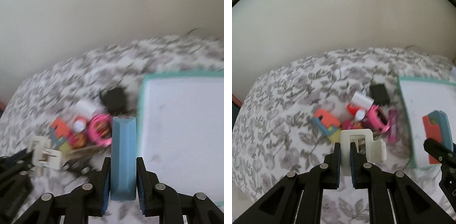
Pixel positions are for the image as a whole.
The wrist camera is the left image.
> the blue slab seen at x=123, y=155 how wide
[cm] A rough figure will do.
About 2 centimetres.
